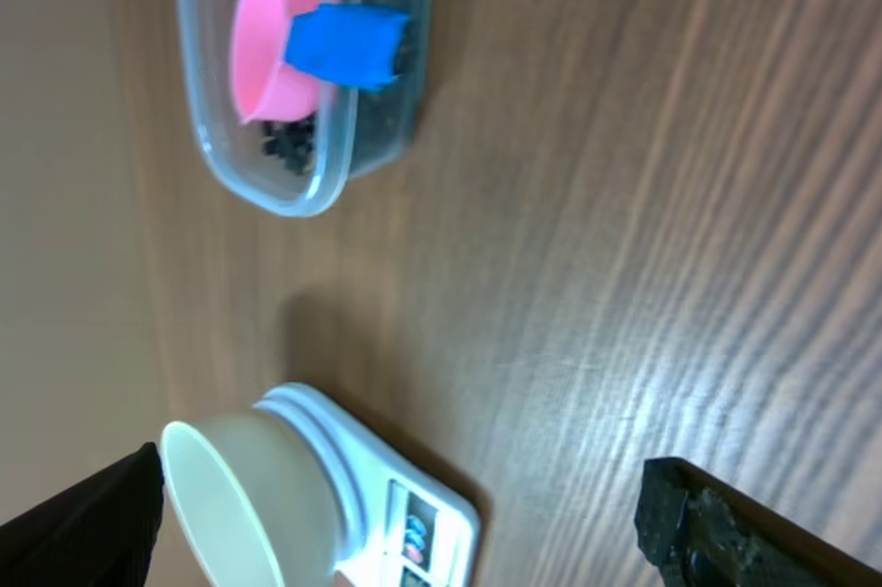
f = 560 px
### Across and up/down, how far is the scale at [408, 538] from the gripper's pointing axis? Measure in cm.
left 0.1 cm / down 24.1 cm

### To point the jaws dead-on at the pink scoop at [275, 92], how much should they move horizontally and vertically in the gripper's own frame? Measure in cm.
left 6.2 cm / up 4.4 cm

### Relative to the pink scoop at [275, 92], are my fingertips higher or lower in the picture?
lower

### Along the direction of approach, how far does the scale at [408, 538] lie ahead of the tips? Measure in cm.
19.3 cm

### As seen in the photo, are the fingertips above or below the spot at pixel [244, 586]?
above

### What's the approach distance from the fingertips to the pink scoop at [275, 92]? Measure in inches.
7.6 in

